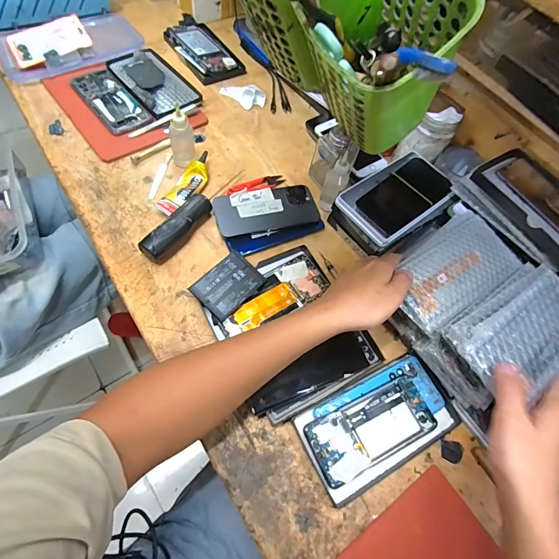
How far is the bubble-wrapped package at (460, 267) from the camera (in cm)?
45.2
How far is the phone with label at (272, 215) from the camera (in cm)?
56.4
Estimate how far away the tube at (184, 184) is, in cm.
56.8
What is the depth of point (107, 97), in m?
0.629
